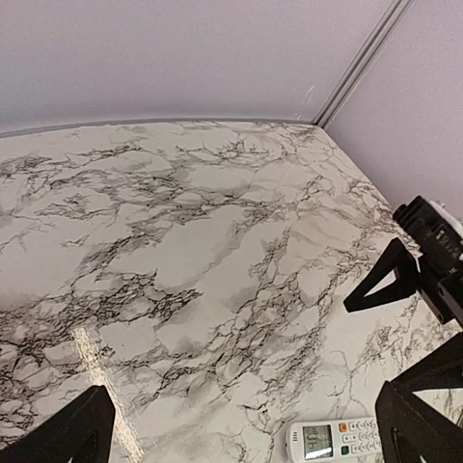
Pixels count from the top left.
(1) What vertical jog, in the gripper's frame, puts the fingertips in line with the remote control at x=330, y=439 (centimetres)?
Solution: down by 22.6
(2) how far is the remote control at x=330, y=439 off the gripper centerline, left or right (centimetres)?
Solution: right by 9.2
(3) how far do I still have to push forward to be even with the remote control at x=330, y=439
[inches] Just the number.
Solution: 4.6
